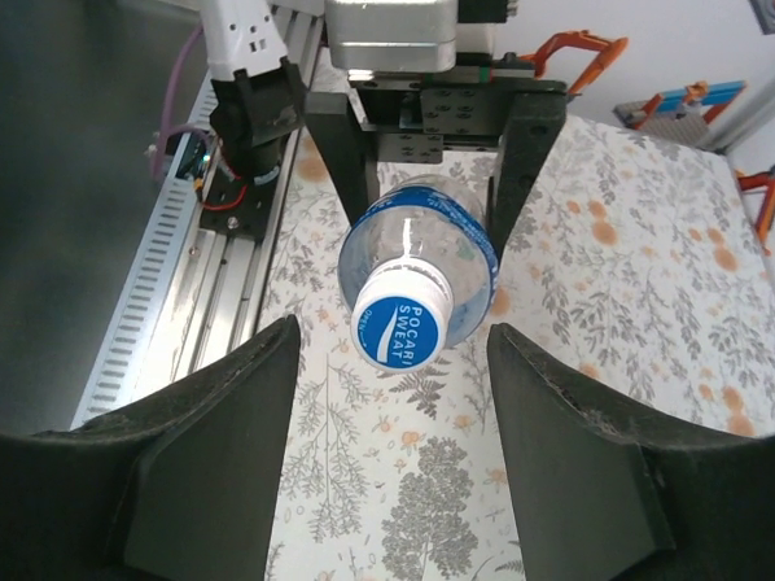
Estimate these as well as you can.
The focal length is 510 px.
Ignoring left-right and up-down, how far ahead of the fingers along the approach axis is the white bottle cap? roughly 7 mm
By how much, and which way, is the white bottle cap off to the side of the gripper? right 3 mm
